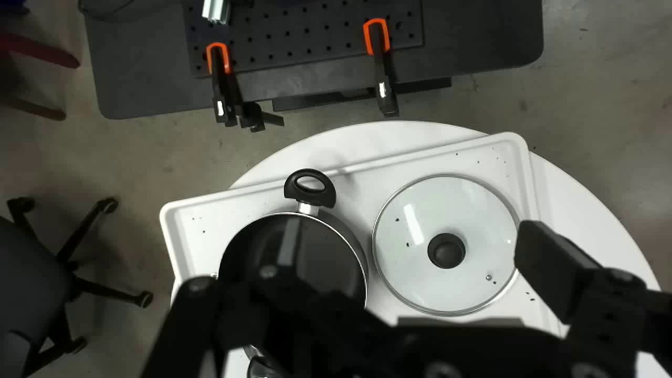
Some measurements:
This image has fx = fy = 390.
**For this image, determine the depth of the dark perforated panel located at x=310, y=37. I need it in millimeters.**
478 millimeters

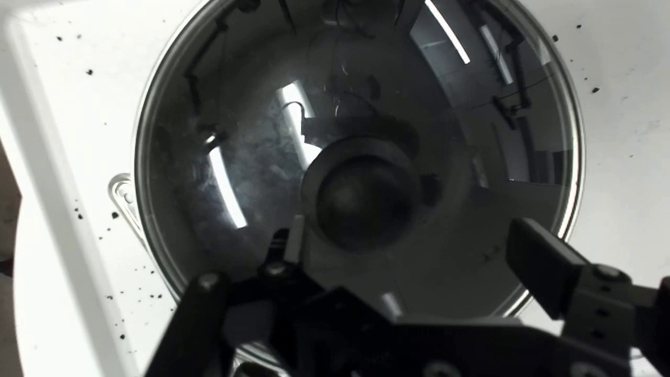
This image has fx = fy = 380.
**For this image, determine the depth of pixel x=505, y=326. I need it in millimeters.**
98 millimeters

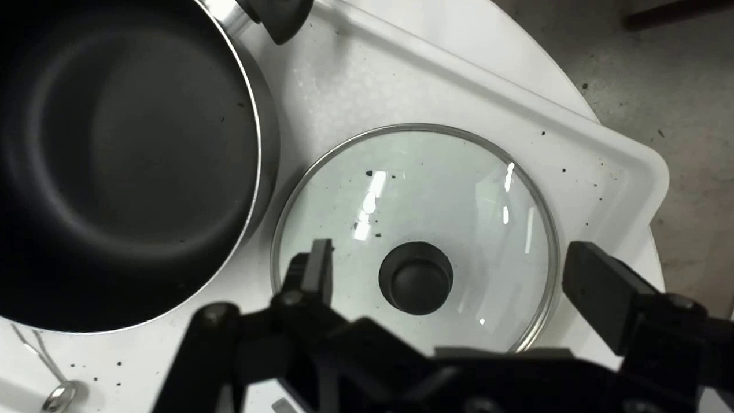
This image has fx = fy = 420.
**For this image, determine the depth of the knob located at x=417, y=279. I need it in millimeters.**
296 millimeters

